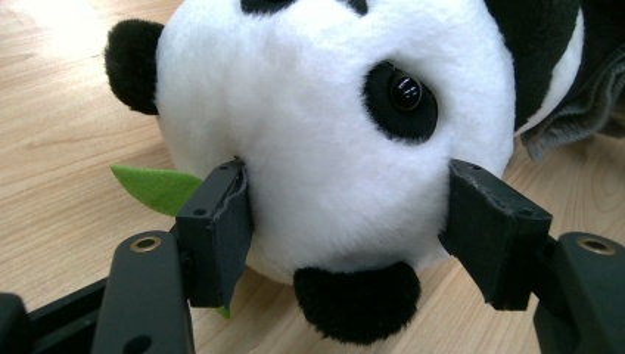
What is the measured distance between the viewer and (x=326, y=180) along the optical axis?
0.292 feet

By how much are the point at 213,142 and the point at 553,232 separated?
0.681ft

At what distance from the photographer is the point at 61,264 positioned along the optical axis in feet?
0.397

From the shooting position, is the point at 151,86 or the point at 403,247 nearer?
the point at 403,247

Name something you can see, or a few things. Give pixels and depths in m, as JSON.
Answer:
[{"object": "green felt leaf", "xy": [155, 189], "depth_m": 0.111}]

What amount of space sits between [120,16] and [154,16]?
20 mm

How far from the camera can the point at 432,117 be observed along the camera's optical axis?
0.082 metres

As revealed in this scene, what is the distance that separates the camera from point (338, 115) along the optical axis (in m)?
0.084

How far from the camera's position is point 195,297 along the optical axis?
0.072 meters

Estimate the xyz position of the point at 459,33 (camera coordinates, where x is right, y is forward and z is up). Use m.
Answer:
(0.040, 0.086, 0.039)

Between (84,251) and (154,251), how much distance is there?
8.5cm

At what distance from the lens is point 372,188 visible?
8.8 centimetres

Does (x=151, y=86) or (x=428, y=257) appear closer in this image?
(x=428, y=257)

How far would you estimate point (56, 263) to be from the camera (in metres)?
0.121

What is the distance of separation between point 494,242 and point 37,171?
0.173 m

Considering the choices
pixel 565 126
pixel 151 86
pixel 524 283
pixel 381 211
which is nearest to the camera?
pixel 524 283

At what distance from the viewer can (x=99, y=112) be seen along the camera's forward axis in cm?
16.0

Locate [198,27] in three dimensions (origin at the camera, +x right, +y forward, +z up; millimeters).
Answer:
(-37, 102, 48)
